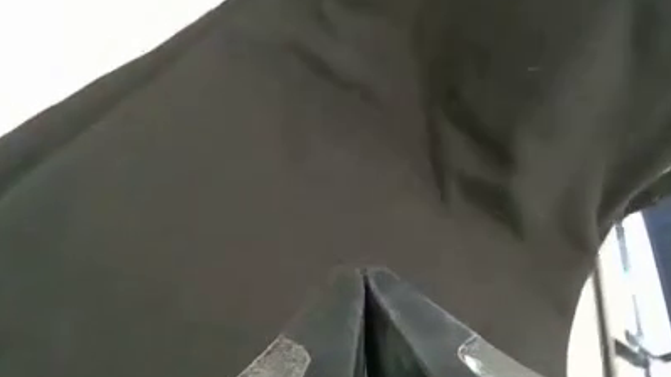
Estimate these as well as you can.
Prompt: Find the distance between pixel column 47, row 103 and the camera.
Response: 19.5 centimetres.

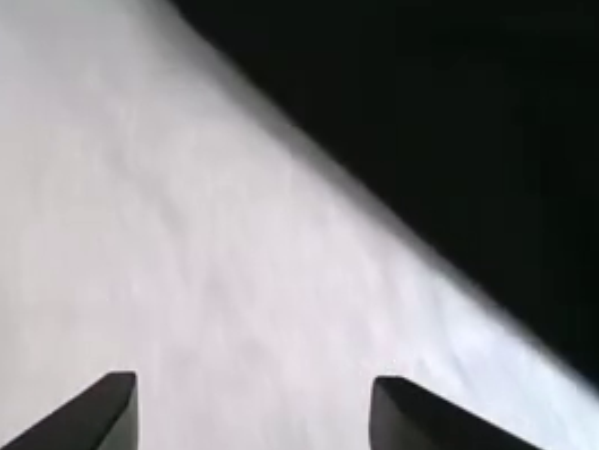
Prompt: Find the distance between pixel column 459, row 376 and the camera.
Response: 24.0 centimetres.

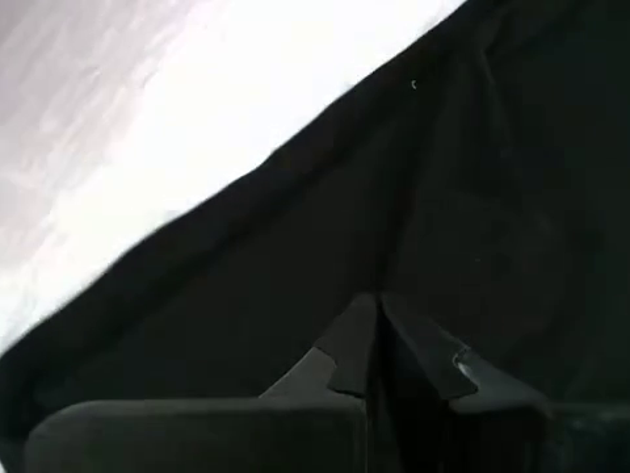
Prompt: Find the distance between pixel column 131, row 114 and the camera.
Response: 22.7 centimetres.

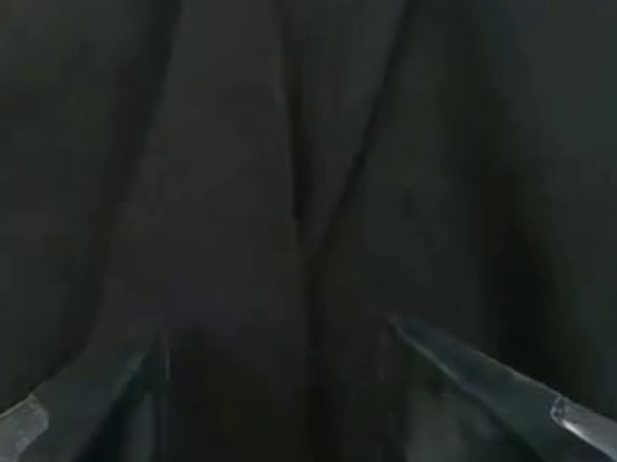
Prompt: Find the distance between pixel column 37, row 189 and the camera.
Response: 13.7 centimetres.

